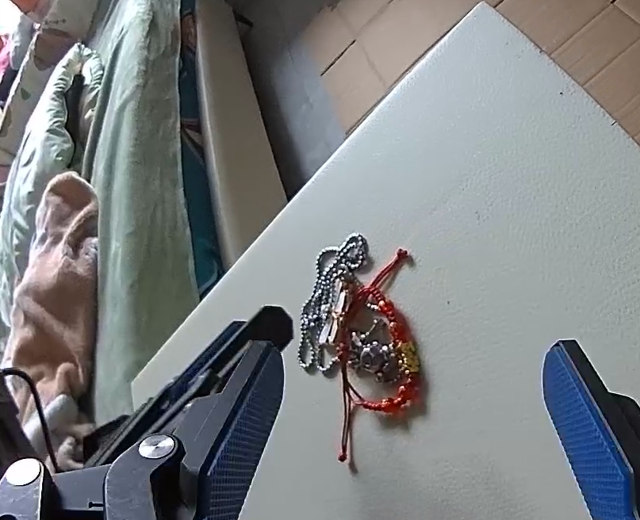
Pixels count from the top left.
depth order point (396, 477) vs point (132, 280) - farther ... Point (132, 280).
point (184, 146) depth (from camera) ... 80.5 cm.
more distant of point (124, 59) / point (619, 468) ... Point (124, 59).
